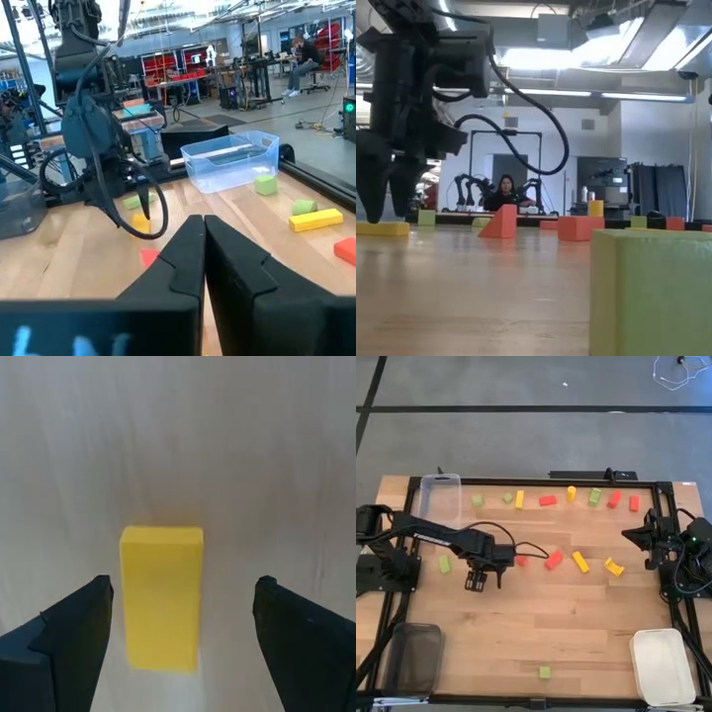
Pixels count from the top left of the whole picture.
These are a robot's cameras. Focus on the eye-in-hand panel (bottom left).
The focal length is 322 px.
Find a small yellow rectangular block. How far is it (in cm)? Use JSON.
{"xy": [161, 596], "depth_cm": 11.4}
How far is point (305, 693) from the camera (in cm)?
7.4
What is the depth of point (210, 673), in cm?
14.7
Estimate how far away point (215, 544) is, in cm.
12.2
